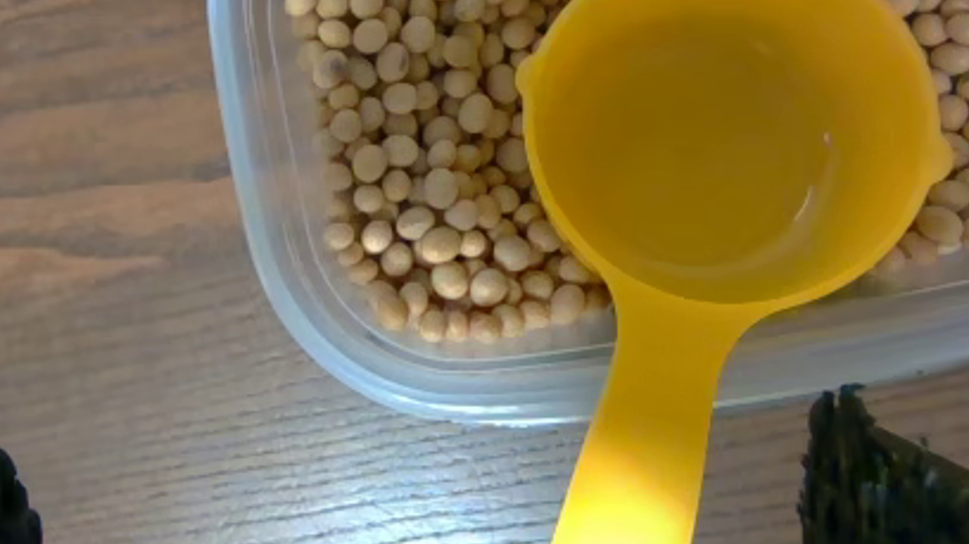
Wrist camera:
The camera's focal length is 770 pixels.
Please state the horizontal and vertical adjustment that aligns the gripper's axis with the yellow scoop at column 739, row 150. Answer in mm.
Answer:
You'd move 66 millimeters to the right and 24 millimeters up.
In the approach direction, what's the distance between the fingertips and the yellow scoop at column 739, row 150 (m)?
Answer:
The yellow scoop at column 739, row 150: 0.068 meters.
